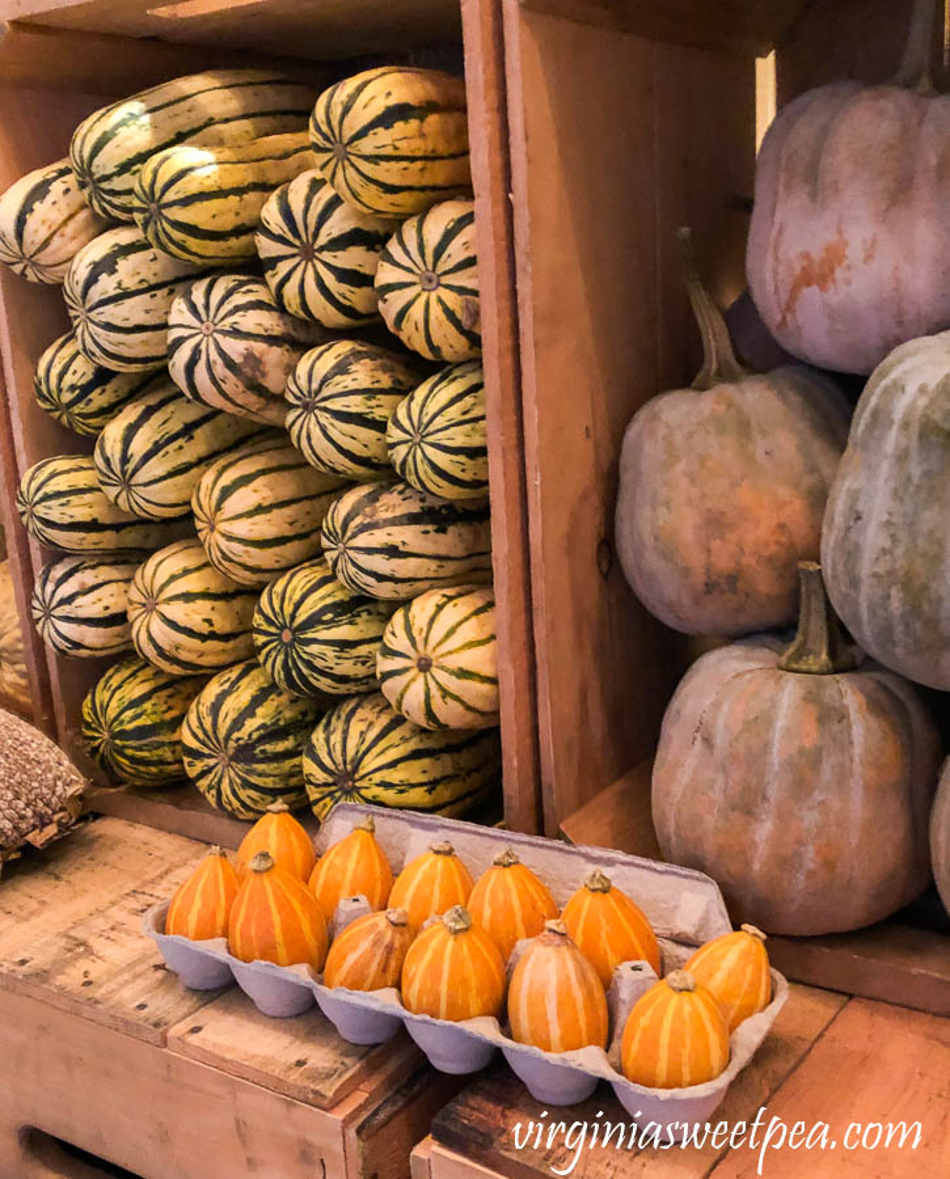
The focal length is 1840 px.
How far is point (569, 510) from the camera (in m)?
1.038
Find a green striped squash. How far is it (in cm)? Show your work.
Position in the image: (180, 122)
Edge pixels: (72, 167), (308, 88)
Size in pixels = √((308 - 72)² + (167 - 88)²) = 249 px
Physical size ≈ 15.4 cm
Distance from the camera = focal length · physical size / size in pixels = 1840 · 15.4 / 249 = 113.8 cm
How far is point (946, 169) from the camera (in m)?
0.947
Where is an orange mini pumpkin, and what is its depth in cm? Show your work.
Position in the image: (556, 994)
Edge pixels: (545, 922), (568, 1051)
Size in pixels = √((568 - 545)² + (1051 - 922)²) = 131 px
Physical size ≈ 6.2 cm
Distance from the camera = focal length · physical size / size in pixels = 1840 · 6.2 / 131 = 87.1 cm
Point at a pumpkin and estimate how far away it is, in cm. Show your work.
Position in the image: (726, 486)
Edge pixels: (687, 231), (703, 632)
Size in pixels = √((703 - 687)² + (632 - 231)²) = 401 px
Physical size ≈ 22.1 cm
Distance from the camera = focal length · physical size / size in pixels = 1840 · 22.1 / 401 = 101.4 cm
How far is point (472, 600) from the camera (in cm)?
107.0
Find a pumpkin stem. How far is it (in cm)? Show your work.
Position in the image: (708, 325)
Edge pixels: (682, 228), (725, 384)
Size in pixels = √((725 - 682)² + (384 - 228)²) = 162 px
Physical size ≈ 9.1 cm
Distance from the camera = focal length · physical size / size in pixels = 1840 · 9.1 / 162 = 103.4 cm
